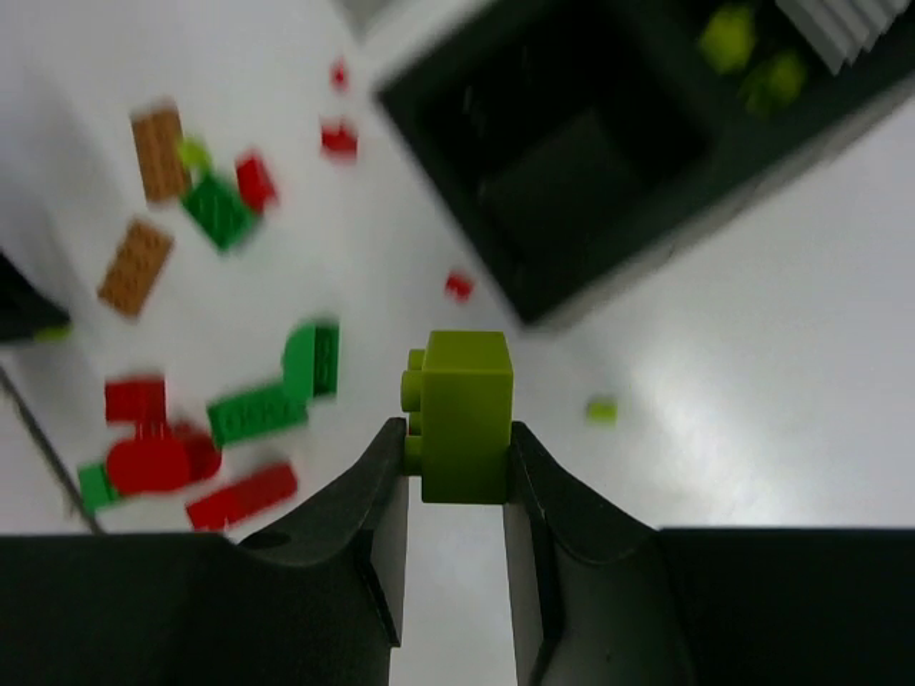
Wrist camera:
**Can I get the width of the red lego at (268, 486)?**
2.0 cm

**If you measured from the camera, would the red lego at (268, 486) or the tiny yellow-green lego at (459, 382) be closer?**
the tiny yellow-green lego

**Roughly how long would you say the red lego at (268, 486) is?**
6.5 cm

